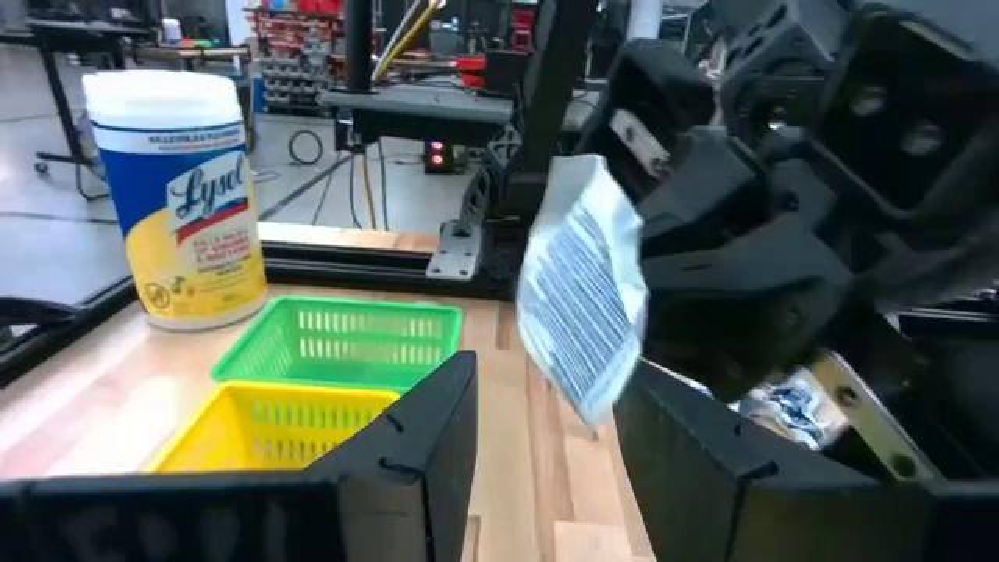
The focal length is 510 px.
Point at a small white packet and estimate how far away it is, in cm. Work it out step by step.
Location: (581, 288)
Edges: (572, 403), (594, 155)
Size in pixels = √((594 - 572)² + (403 - 155)²) = 249 px
True size ≈ 5.1 cm
Depth = focal length · true size / size in pixels = 510 · 5.1 / 249 = 10.4 cm
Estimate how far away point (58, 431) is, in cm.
33.7
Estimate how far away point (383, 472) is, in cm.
5.8
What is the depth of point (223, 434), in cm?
29.8
